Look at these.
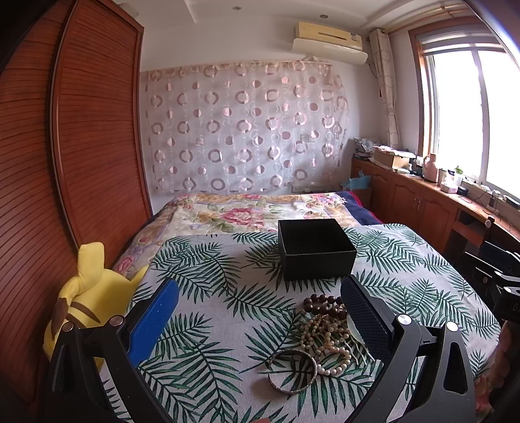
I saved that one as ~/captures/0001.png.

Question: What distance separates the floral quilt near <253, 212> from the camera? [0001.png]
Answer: ~4.4 ft

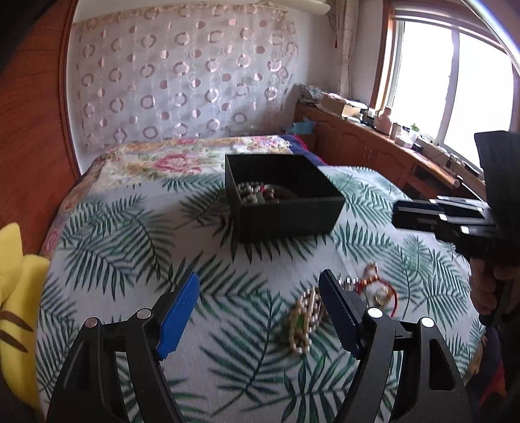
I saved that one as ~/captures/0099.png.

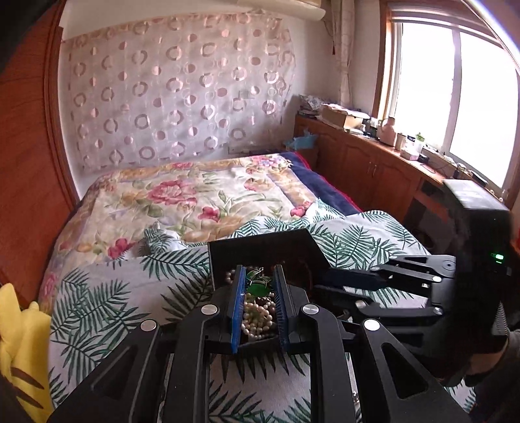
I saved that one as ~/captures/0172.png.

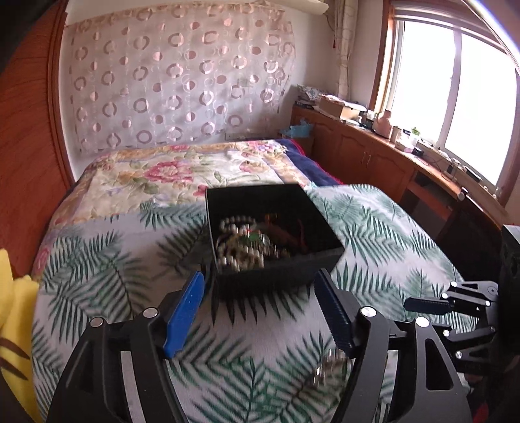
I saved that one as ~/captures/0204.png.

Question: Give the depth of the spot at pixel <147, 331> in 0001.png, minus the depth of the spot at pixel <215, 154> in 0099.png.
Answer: -3.5 ft

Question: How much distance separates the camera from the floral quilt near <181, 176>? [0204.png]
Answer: ~3.0 ft

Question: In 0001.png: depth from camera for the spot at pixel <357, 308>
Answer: ~0.3 ft

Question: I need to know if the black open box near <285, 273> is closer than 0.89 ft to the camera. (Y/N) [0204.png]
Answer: Y

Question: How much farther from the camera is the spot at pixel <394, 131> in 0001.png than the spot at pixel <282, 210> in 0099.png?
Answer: 4.8 ft

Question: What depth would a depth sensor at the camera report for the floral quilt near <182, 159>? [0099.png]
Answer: ~3.4 ft

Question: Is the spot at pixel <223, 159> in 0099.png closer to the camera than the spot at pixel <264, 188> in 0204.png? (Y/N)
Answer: N

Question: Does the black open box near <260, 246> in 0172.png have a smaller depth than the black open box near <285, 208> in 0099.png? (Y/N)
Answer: N

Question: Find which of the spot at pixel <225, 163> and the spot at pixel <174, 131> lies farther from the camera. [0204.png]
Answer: the spot at pixel <174, 131>

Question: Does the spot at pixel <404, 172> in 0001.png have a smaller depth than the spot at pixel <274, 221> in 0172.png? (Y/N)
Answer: N

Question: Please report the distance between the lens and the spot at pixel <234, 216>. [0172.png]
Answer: ~2.7 ft

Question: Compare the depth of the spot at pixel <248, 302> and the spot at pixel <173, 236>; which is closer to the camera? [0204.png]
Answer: the spot at pixel <248, 302>

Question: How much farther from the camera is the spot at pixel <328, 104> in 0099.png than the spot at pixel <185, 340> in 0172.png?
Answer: 5.1 ft

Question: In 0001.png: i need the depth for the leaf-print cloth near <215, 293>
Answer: ~1.0 ft

